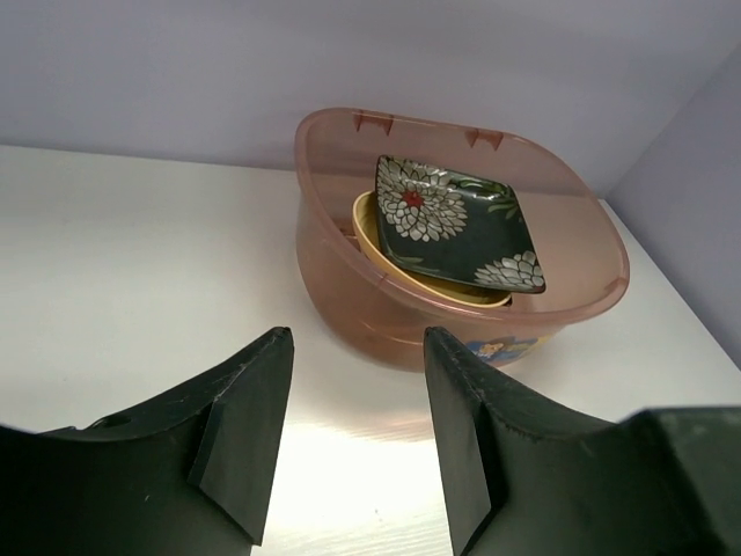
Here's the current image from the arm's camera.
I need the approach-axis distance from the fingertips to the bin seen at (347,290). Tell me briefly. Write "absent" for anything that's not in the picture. 20.8 centimeters or so.
